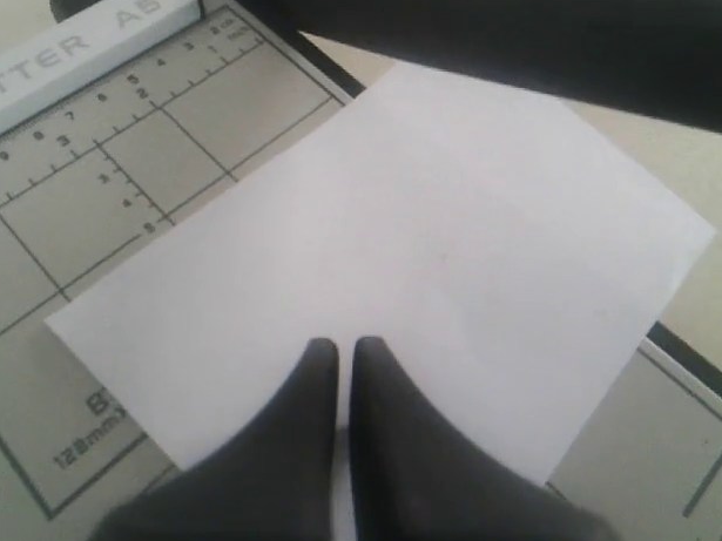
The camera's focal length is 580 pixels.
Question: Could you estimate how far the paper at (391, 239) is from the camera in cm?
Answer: 15.5

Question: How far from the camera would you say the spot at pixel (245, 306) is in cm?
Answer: 14.3

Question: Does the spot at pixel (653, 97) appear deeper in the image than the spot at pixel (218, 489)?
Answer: Yep.

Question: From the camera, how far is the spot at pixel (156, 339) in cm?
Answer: 13.8

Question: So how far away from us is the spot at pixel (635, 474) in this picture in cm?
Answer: 13.1

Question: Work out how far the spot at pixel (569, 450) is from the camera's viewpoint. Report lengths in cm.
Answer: 13.4

